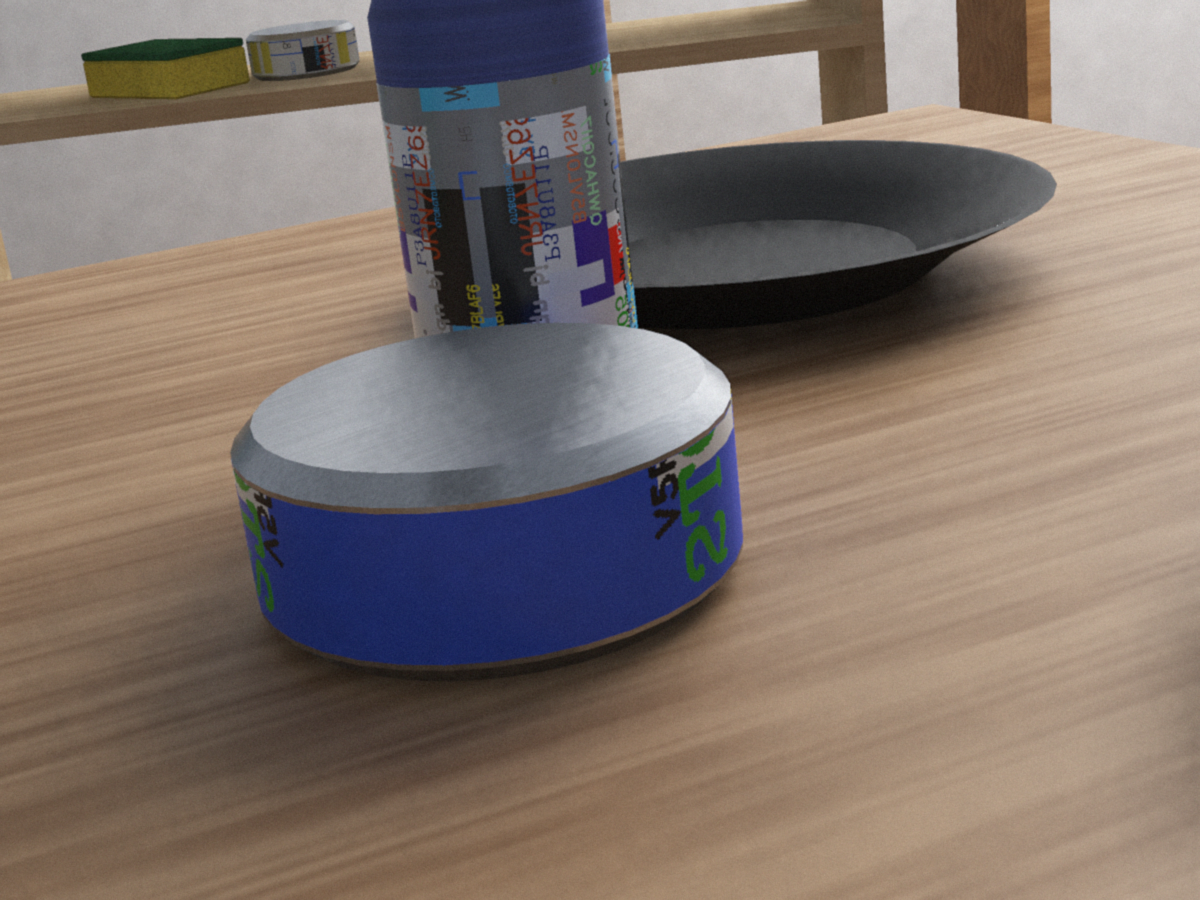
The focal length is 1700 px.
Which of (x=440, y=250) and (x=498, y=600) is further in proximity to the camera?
(x=440, y=250)

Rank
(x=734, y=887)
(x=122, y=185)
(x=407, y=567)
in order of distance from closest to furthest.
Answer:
(x=734, y=887) < (x=407, y=567) < (x=122, y=185)

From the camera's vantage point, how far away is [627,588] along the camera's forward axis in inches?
10.26

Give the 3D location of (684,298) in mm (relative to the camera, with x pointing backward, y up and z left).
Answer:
(-407, 36, -20)

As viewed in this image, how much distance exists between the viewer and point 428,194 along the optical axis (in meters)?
0.338

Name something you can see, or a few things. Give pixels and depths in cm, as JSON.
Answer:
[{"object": "plate", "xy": [809, 224], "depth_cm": 50.8}]

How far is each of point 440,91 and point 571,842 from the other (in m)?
0.165

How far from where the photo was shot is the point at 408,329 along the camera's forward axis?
46.1cm

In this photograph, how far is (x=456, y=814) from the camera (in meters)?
0.228

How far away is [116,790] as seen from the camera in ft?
0.799

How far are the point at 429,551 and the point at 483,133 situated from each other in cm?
10.9

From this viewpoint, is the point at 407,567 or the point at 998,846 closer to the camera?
the point at 998,846

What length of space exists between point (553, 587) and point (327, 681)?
42 millimetres

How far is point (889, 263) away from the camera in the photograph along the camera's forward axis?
397 mm

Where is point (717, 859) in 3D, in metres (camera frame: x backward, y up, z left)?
(-0.211, -0.051, -0.015)

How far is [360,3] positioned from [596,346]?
2.637 metres

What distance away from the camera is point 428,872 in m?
0.216

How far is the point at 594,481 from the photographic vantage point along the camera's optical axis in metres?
0.253
